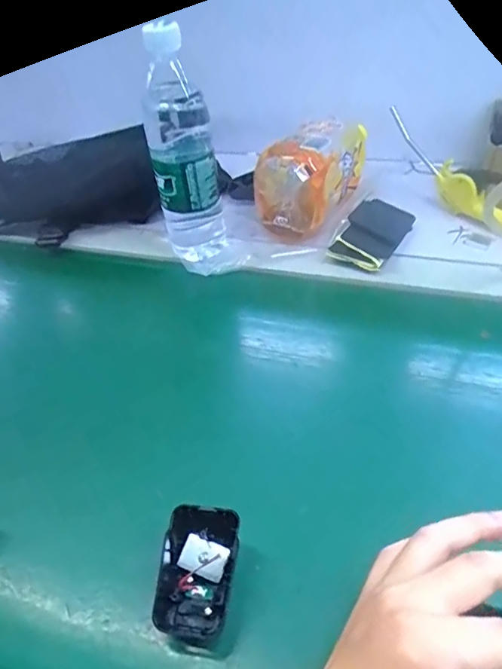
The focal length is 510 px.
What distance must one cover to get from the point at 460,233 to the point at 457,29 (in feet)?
1.574

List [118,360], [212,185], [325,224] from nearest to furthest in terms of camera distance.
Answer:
[212,185] < [325,224] < [118,360]

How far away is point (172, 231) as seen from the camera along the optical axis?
0.585 meters

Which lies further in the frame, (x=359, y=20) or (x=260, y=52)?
(x=359, y=20)

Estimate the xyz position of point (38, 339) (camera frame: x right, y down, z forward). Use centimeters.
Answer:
(-25.2, 0.6, 60.7)

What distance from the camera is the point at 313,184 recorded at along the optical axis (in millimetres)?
542

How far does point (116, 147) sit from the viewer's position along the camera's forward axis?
842mm

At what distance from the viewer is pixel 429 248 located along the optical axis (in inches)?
21.82

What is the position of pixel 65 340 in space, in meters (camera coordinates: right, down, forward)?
(-0.220, 0.007, 0.612)

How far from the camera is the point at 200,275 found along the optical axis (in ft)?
1.816

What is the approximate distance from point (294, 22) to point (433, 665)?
28.40 inches

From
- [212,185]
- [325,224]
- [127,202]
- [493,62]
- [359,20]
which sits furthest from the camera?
[127,202]

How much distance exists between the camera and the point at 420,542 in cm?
25.6

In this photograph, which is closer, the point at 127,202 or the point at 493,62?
the point at 493,62

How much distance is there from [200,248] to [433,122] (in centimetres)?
58.8

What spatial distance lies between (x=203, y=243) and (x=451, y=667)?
46.2 cm

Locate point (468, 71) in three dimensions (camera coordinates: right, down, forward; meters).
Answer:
(0.375, -0.455, 0.887)

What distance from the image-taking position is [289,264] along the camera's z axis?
555 millimetres

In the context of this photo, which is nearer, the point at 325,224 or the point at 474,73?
the point at 325,224

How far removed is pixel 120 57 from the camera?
0.540 metres

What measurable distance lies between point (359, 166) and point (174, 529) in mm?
475

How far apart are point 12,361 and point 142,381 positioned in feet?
0.540

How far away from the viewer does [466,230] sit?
1.873 ft
